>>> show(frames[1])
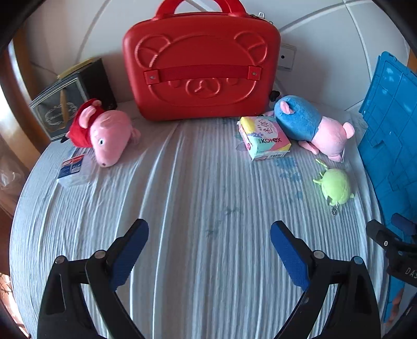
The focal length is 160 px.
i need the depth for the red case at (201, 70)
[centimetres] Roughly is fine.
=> 23 cm or so.
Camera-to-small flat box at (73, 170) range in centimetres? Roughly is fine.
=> Approximately 24 cm.
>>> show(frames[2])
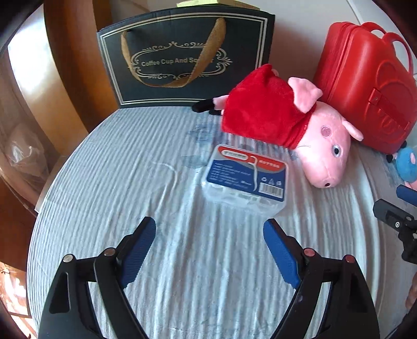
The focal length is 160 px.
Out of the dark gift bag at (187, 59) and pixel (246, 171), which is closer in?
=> Pixel (246, 171), by the look of it.
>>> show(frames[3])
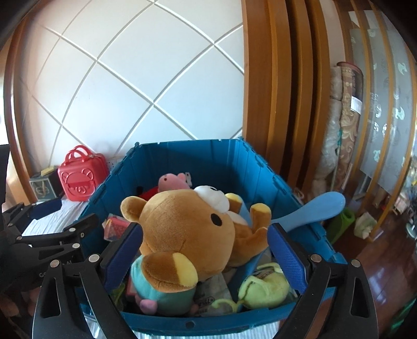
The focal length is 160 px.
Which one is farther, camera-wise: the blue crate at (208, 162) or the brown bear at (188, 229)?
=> The blue crate is further away.
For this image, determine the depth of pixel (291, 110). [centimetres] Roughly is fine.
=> Approximately 64 cm.
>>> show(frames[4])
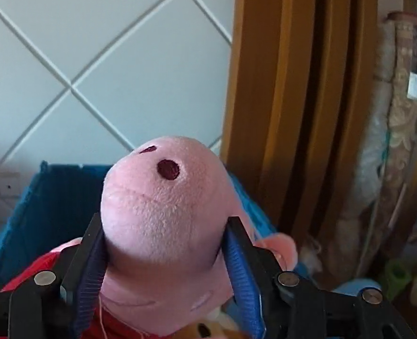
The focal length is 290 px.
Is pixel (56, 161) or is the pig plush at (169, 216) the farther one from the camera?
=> Pixel (56, 161) lies farther out.
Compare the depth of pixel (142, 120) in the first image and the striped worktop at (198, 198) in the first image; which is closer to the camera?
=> The closer one is the striped worktop at (198, 198) in the first image.
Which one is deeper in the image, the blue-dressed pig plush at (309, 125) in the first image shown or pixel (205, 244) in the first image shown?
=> The blue-dressed pig plush at (309, 125) in the first image shown is farther.
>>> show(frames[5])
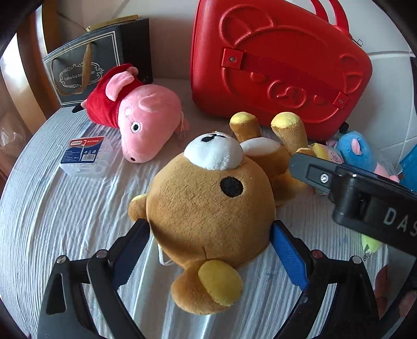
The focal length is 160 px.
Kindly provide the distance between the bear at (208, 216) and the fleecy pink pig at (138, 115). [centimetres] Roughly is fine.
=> approx 16 cm
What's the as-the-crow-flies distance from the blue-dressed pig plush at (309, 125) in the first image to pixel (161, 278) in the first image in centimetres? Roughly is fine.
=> About 36 cm.
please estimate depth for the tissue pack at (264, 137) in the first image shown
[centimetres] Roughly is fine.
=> It's roughly 25 cm from the lens.
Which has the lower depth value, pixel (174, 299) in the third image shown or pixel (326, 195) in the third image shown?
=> Pixel (174, 299) in the third image shown is the nearer one.
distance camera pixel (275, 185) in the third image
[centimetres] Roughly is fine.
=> 32 cm from the camera.
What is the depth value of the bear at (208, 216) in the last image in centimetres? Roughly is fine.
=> 9 cm.
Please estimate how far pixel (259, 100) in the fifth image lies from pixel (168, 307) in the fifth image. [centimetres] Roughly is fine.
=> I'd say 29 cm.
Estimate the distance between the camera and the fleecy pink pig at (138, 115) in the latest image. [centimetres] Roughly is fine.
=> That's 18 cm.
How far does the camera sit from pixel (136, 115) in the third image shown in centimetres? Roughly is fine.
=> The depth is 70 cm.
